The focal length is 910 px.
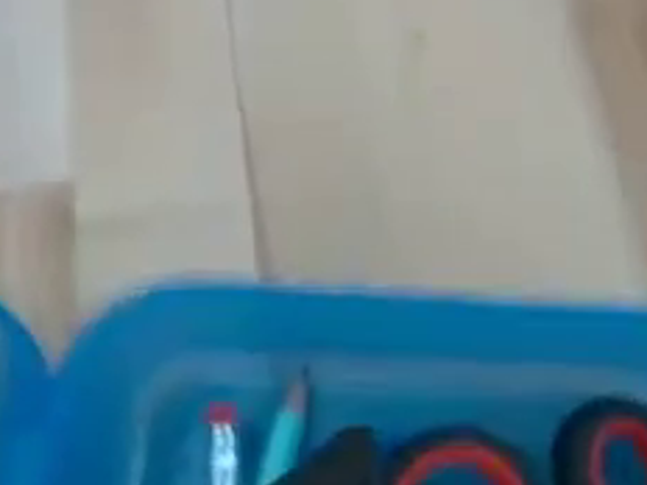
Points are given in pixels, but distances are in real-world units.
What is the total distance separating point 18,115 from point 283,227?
0.077m

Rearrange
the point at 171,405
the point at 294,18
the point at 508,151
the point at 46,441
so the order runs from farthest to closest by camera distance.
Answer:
the point at 294,18 → the point at 508,151 → the point at 171,405 → the point at 46,441

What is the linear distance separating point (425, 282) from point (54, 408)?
0.088 metres

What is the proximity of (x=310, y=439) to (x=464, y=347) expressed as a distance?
0.040 metres

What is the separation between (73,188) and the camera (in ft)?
0.782

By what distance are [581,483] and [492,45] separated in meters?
0.121

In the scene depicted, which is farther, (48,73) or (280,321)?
(48,73)

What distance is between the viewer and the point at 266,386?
0.206 meters

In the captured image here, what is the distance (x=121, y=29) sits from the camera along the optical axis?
25.7 centimetres

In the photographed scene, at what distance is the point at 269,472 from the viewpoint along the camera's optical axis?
0.644 ft

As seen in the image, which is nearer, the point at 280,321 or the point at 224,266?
the point at 280,321

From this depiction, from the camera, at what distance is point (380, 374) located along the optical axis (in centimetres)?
20.2

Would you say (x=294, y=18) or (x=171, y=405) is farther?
(x=294, y=18)

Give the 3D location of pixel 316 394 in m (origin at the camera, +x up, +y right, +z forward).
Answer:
(-0.034, -0.001, 0.204)

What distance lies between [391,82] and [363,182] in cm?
3.0

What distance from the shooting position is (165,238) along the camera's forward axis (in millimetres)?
230

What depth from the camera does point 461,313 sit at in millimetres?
189

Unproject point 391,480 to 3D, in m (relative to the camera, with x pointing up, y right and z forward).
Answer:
(-0.050, 0.014, 0.185)

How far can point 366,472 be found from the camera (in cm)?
9.0

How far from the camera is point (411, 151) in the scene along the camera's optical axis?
233 millimetres

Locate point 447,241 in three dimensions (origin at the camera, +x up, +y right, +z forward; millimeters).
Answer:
(0, 31, 222)

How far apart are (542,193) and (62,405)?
0.122 m

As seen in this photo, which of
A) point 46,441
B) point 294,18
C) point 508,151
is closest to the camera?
point 46,441
